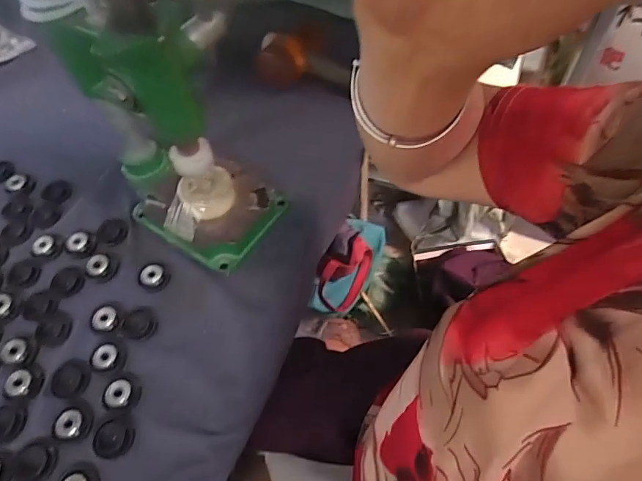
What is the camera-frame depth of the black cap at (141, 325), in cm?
43.3
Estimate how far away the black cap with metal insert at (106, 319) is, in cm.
43.2
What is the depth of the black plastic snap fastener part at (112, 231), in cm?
48.9
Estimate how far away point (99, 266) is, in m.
0.454
